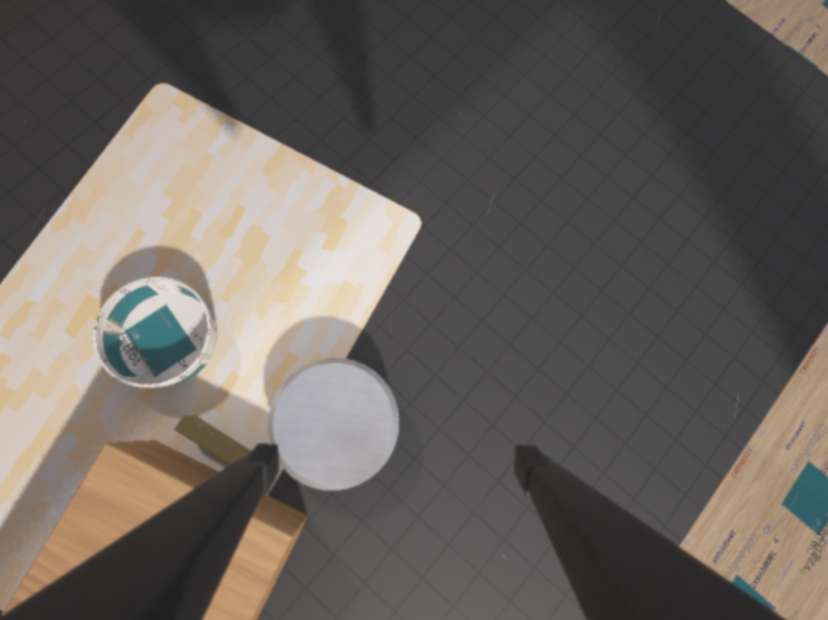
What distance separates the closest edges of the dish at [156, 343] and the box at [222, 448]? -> 2.3 centimeters
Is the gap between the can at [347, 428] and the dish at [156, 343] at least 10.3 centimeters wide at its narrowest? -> no
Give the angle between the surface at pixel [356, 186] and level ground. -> 2 deg
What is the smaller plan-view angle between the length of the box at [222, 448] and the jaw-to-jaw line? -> 31 deg
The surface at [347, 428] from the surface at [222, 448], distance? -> 8.3 centimeters
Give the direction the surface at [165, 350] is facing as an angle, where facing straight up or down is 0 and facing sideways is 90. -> 0 deg
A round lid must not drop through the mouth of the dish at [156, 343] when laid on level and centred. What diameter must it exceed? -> 7.3 centimeters
